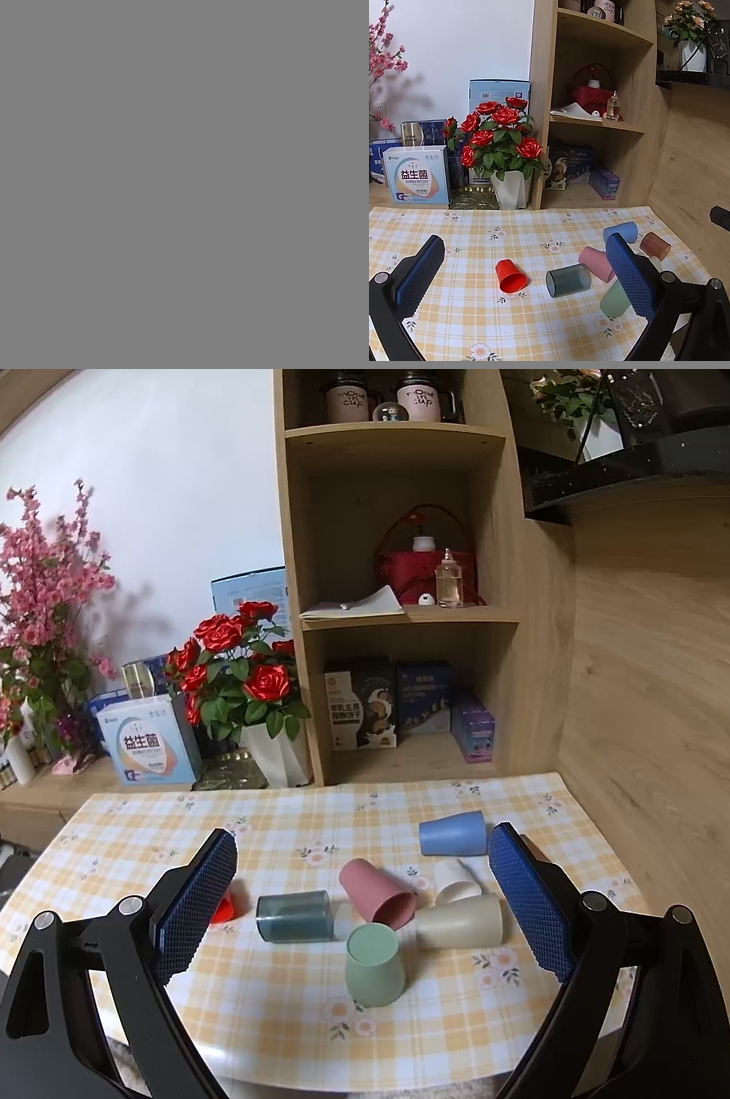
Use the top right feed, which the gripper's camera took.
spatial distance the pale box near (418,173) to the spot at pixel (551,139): 0.655 m.
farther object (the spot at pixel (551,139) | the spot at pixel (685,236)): The spot at pixel (551,139).
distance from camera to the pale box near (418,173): 0.672 m.
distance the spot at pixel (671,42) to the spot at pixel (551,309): 1.134 m.
